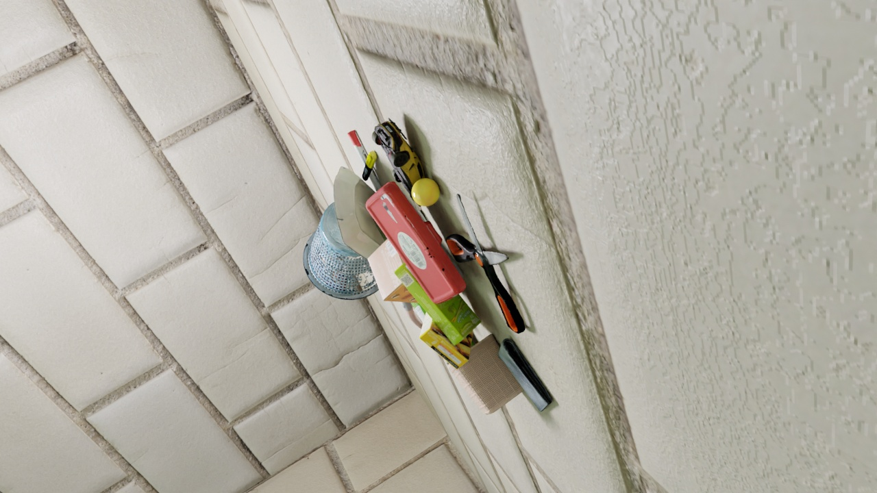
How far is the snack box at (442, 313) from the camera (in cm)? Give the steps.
Edge pixels: (402, 263), (468, 335)
Real size: about 16.2 cm
Apparent size = sqrt((468 - 402)^2 + (335 - 263)^2) = 98 px
Focal length: about 630 px
Distance from the camera = focal length * real size / apparent size = 630 * 16.2 / 98 = 104.1 cm
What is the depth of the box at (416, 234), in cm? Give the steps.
Edge pixels: (378, 189), (455, 296)
Real size: about 20.7 cm
Apparent size = sqrt((455 - 378)^2 + (296 - 189)^2) = 132 px
Distance from the camera = focal length * real size / apparent size = 630 * 20.7 / 132 = 98.8 cm
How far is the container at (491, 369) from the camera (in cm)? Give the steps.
Edge pixels: (472, 347), (509, 401)
Real size: about 11.6 cm
Apparent size = sqrt((509 - 472)^2 + (401 - 347)^2) = 65 px
Distance from the camera = focal length * real size / apparent size = 630 * 11.6 / 65 = 112.4 cm
